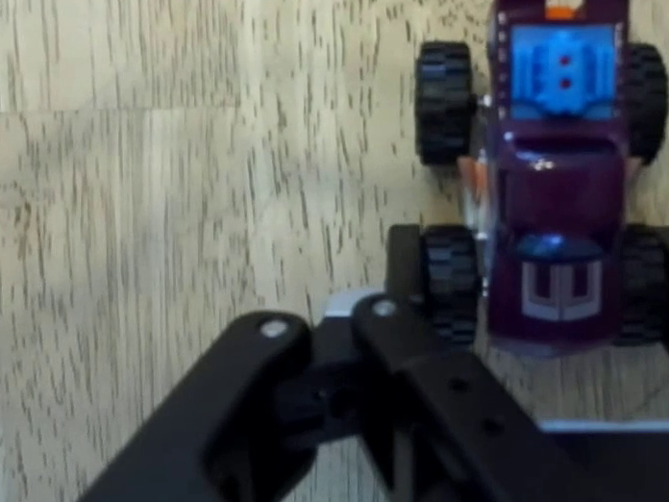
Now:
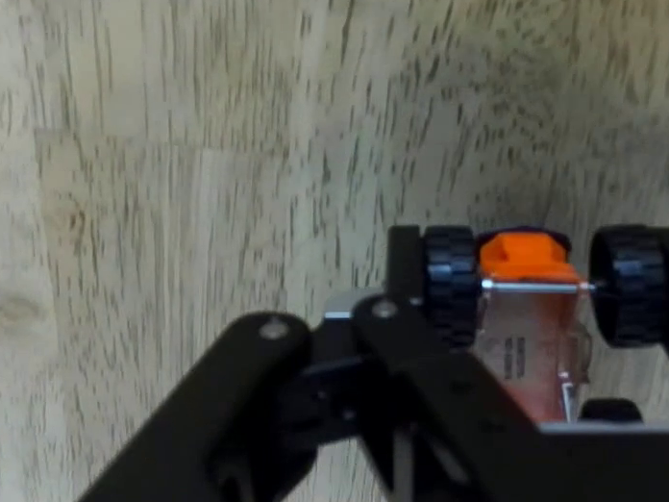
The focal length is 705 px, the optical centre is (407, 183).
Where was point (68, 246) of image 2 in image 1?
[12, 247]
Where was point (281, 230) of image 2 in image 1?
[240, 193]
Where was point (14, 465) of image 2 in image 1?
out of view
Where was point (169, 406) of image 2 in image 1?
on the gripper
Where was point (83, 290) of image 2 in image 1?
[28, 304]
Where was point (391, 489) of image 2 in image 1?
on the gripper
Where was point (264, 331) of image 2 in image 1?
on the gripper
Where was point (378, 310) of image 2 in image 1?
on the gripper
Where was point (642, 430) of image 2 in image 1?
on the gripper
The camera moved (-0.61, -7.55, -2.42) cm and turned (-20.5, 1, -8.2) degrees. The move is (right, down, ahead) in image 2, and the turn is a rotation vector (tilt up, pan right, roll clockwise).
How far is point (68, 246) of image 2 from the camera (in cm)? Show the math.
Same point in image 1: (12, 247)
Lens distortion: small
Corrected for the turn = (12, 247) rotated by (20.5, -1, 8.2) degrees = (-10, -73)
Shift in y = -73 - 246 = -319 px
Pixels from centre = -73 - 183 = -256 px
Depth = (focal length * move down - pixels from centre * move ahead) / shift = (705 * (-7.55) - (-256) * (-2.42)) / (-319) = (-5322.75 - 619.52) / (-319) = -5942.27 / (-319) = 18.6 cm
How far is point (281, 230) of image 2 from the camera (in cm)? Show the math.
Same point in image 1: (240, 193)
Lens distortion: small
Corrected for the turn = (240, 193) rotated by (20.5, -1, 8.2) degrees = (234, -97)
Shift in y = -97 - 230 = -327 px
Pixels from centre = -97 - 183 = -280 px
Depth = (focal length * move down - pixels from centre * move ahead) / shift = (705 * (-7.55) - (-280) * (-2.42)) / (-327) = (-5322.75 - 677.6) / (-327) = -6000.35 / (-327) = 18.3 cm
